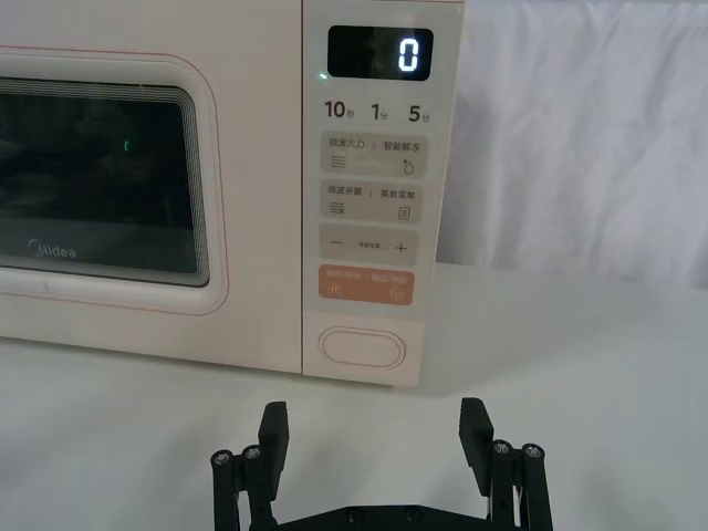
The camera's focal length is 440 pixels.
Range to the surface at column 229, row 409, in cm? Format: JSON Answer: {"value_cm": 28.9}
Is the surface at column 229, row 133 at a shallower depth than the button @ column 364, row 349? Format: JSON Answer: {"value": true}
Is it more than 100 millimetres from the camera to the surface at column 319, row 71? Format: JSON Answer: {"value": true}
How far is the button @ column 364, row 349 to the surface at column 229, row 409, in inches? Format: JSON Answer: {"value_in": 3.9}
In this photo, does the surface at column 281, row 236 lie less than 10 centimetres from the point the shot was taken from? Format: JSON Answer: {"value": false}
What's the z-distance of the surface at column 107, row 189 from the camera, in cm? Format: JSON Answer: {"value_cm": 27.6}
